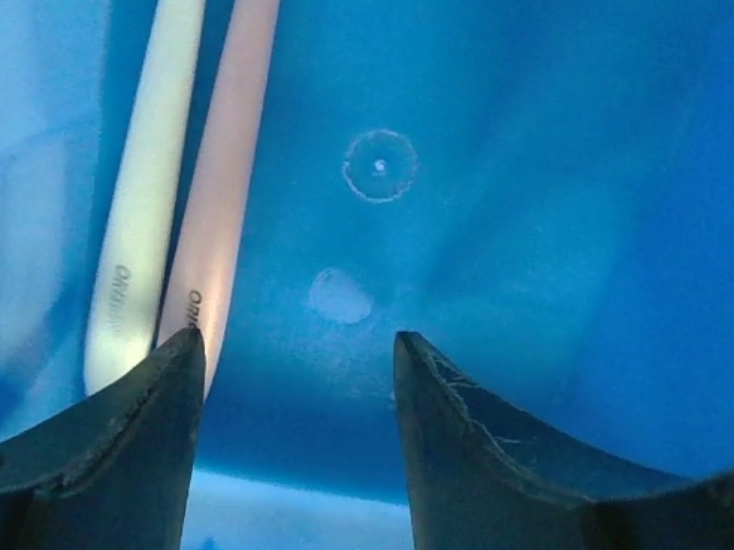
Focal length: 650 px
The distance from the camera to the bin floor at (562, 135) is 15.6 centimetres.
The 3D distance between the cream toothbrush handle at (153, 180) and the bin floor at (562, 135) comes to 9.6 centimetres.
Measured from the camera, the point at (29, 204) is 14.6 centimetres away.
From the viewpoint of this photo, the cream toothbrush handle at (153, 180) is 14.3 centimetres away.
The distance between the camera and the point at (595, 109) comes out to 15.4 centimetres.
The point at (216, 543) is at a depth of 18.8 centimetres.
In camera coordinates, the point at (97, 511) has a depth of 7.1 centimetres.
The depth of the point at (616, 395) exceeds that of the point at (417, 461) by 5.2 centimetres.
